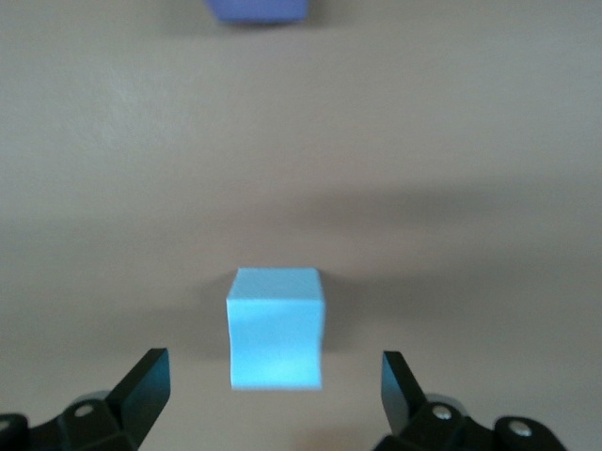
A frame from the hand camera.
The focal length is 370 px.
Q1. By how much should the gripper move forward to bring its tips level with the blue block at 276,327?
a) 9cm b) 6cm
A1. b)

